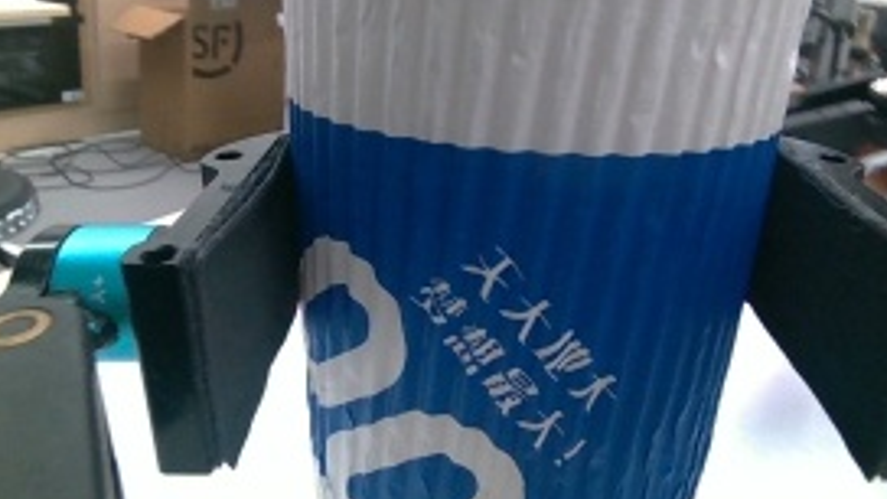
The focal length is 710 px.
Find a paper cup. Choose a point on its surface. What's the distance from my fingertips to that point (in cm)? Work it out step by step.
Where the fingertips would meet: pixel (522, 214), depth: about 11.2 cm
Paper cup: pixel (546, 21), depth: about 6.5 cm
Ahead = object depth - fingertip depth = 6.5 - 11.2 = -4.7 cm
Right of the fingertips: about -0.2 cm
Down from the fingertips: about -2.0 cm
Distance = sqrt(ahead^2 + right^2 + down^2) = sqrt((-4.7)^2 + (-0.2)^2 + (-2.0)^2) = 5.1 cm
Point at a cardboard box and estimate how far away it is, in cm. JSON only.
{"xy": [210, 47], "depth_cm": 247.7}
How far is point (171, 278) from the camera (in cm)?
6.8
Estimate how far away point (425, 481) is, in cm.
8.3
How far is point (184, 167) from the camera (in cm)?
246.2
